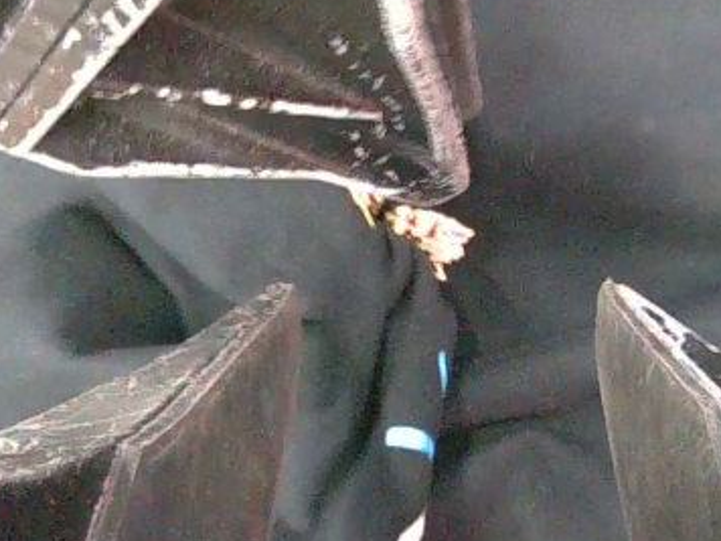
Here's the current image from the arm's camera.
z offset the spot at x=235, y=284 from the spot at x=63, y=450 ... 105 millimeters
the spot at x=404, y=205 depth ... 181 millimeters
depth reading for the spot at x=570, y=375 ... 166 millimeters
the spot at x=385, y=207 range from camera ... 182 millimeters
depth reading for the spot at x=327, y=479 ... 179 millimeters
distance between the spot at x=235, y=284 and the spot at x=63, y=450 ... 106 millimeters
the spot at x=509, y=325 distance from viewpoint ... 176 millimeters
